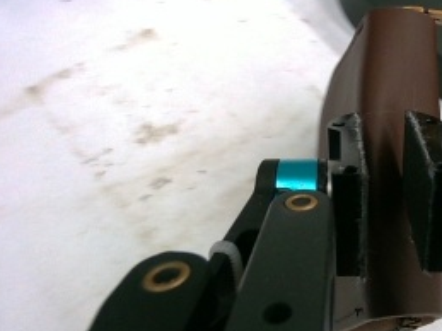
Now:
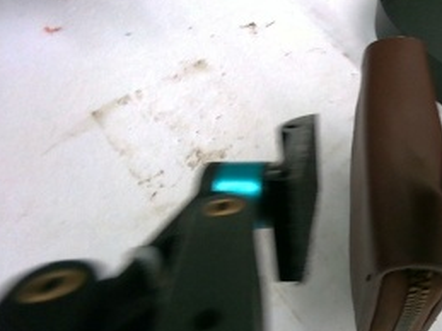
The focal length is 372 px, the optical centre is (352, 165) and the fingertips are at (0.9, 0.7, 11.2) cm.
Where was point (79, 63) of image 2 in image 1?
[11, 34]
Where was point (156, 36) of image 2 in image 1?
[97, 3]
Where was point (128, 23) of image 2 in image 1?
out of view
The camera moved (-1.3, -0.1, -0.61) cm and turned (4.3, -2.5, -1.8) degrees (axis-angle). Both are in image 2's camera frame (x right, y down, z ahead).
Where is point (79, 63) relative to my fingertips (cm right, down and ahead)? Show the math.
In image 1: (11, 34)
Lens distortion: small
Without the rotation = (11, 34) rotated by (-4.3, 2.5, 1.8) degrees = (51, 59)
Parallax in x = 51 - 79 = -28 px
Pixels from centre = 51 - 352 = -301 px
Depth = (focal length × move right - pixels from centre × move ahead) / parallax = (372 × (-1.3) - (-301) × (-0.61)) / (-28) = (-483.6 - 183.61) / (-28) = -667.21 / (-28) = 23.8 cm
Right of the camera ≈ -17.7 cm
Down from the camera ≈ -6.6 cm
From the fingertips = (right, down, depth) - fingertips = (-17.7, -6.6, 23.8) - (0.9, 0.7, 11.2) = (-18.6, -7.3, 12.6) cm
Would the fingertips close on that exact spot? no
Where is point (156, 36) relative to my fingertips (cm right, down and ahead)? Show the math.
In image 1: (97, 3)
Lens distortion: small
Without the rotation = (97, 3) rotated by (-4.3, 2.5, 1.8) degrees = (132, 32)
Parallax in x = 132 - 156 = -24 px
Pixels from centre = 132 - 352 = -220 px
Depth = (focal length × move right - pixels from centre × move ahead) / parallax = (372 × (-1.3) - (-220) × (-0.61)) / (-24) = (-483.6 - 134.2) / (-24) = -617.8 / (-24) = 25.7 cm
Right of the camera = (x - centre x) × depth / focal length = (156 - 352) × 25.7 / 372 = -13.5 cm
Down from the camera = (y - centre y) × depth / focal length = (36 - 165) × 25.7 / 372 = -8.9 cm
From the fingertips = (right, down, depth) - fingertips = (-13.5, -8.9, 25.7) - (0.9, 0.7, 11.2) = (-14.4, -9.6, 14.5) cm
Would the fingertips close on that exact spot? no
